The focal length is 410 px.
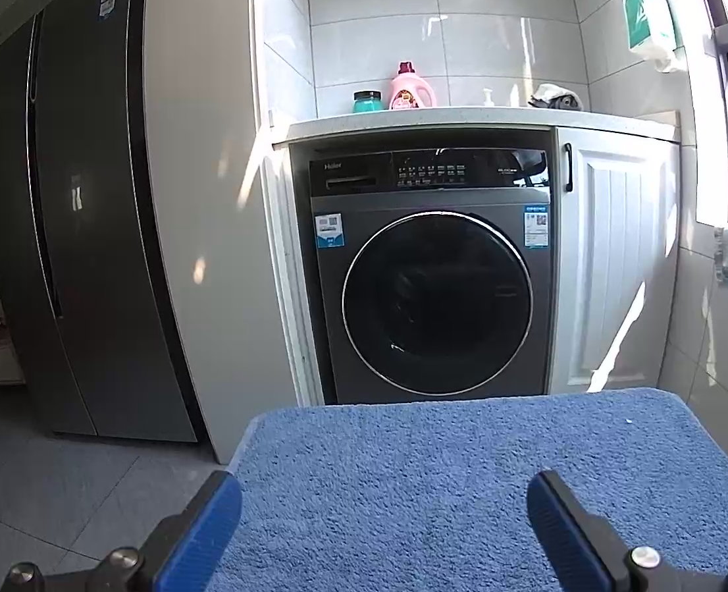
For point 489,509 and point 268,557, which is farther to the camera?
point 489,509

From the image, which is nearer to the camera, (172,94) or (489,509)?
(489,509)

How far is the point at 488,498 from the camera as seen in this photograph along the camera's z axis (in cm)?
32.9

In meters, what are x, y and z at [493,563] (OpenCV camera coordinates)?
(0.102, 0.207, 0.255)

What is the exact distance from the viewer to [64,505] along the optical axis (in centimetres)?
95.4

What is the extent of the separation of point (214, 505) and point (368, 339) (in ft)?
3.093

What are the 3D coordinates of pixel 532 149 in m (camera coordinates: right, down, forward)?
(0.403, -0.376, 0.894)

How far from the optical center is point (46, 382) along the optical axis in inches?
48.61

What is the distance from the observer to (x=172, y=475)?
111.9 cm

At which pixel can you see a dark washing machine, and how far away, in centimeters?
(437,288), 97.0 centimeters

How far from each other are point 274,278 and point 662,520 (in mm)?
887

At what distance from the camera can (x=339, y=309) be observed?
40.35 inches

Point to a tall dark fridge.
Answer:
[81, 235]

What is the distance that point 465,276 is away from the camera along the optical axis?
0.954 meters

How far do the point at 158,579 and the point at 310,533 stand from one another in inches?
11.68

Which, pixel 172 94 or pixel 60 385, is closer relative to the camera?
pixel 172 94

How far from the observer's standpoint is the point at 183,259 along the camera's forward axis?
96.4cm

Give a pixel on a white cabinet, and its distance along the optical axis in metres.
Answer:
[615, 261], 0.941 metres

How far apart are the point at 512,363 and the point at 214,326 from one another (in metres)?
0.788

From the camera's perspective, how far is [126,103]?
906mm

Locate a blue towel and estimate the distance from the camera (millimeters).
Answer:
(457, 544), 281 millimeters
